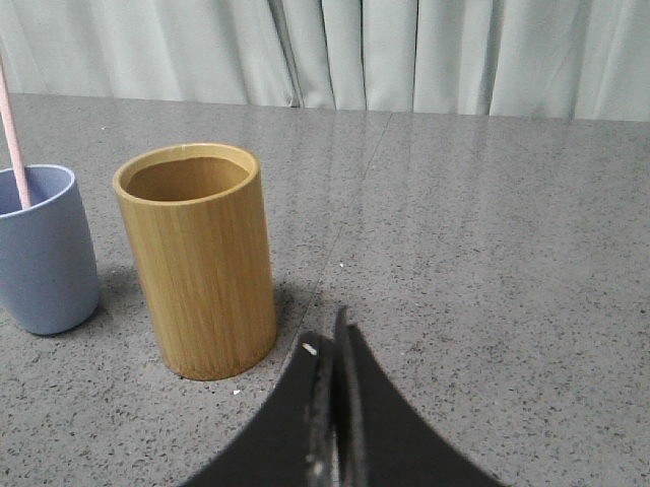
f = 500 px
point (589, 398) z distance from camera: 29.8 centimetres
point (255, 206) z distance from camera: 28.4 centimetres
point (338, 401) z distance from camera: 9.5 centimetres
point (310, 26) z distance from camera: 71.6 centimetres
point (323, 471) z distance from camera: 6.7 centimetres
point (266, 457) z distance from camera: 6.8 centimetres
